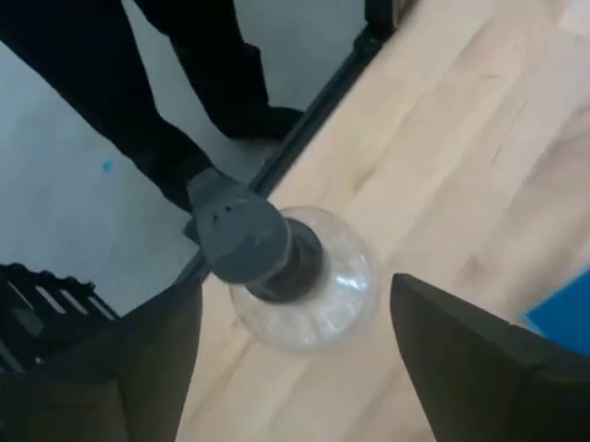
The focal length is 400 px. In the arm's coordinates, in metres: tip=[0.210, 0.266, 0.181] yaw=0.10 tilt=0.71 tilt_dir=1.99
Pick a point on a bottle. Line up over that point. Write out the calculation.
Bottle: pixel (295, 276)
Going straight down, the gripper lands at: (321, 309)
Error right in the picture ≈ -0.004 m
Error up in the picture ≈ 0.007 m
Picture right, in the arm's axes = (cos(yaw), sin(yaw)) = (cos(0.10), sin(0.10)) = (0.995, 0.100)
Picture up, in the arm's axes = (-sin(yaw), cos(yaw)) = (-0.100, 0.995)
Move = error right × picture right + error up × picture up = -0.004 × (0.995, 0.100) + 0.007 × (-0.100, 0.995) = (-0.005, 0.007) m
New position = tip + move = (0.210, 0.266) + (-0.005, 0.007) = (0.205, 0.273) m
Distance to move = √((-0.005)² + 0.007²) = 0.009 m
Already lined up (within 0.02 m)? 0.009 < 0.02, so yes
